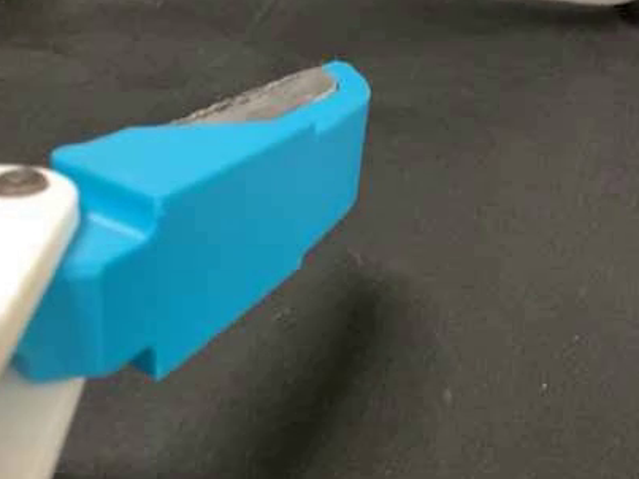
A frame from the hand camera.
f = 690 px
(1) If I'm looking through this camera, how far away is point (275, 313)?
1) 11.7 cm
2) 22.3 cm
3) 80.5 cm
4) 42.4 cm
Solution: 2)
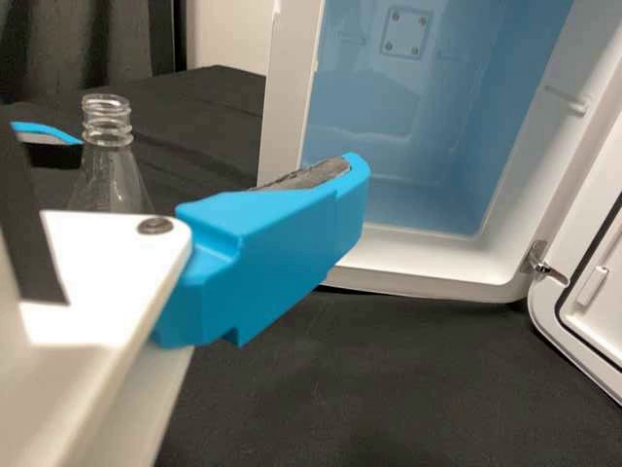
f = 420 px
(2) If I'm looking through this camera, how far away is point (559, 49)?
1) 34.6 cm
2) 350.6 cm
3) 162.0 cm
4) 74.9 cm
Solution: 1)
